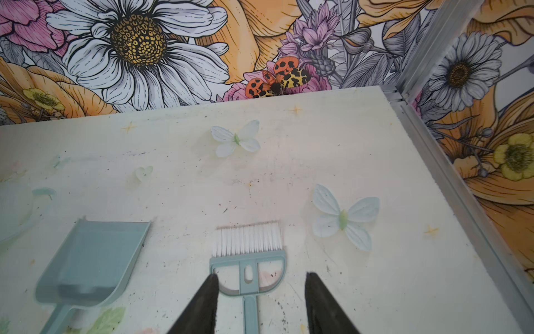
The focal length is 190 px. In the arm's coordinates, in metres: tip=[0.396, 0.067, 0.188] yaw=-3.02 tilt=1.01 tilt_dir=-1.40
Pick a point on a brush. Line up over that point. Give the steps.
Brush: pixel (248, 254)
Where the gripper would land: (270, 291)
Gap right in the picture ≈ -0.031 m
Gap up in the picture ≈ 0.043 m
Picture right, in the arm's axes = (cos(yaw), sin(yaw)) = (cos(-3.02), sin(-3.02)) = (-0.993, -0.121)
Picture up, in the arm's axes = (-sin(yaw), cos(yaw)) = (0.121, -0.993)
Move = gap right × picture right + gap up × picture up = -0.031 × (-0.993, -0.121) + 0.043 × (0.121, -0.993) = (0.036, -0.039) m
Goal = tip + move = (0.396, 0.067) + (0.036, -0.039) = (0.432, 0.028) m
Distance to move = √(0.036² + (-0.039)²) = 0.053 m
Lined up already (within 0.02 m)? 0.053 ≥ 0.02, so no
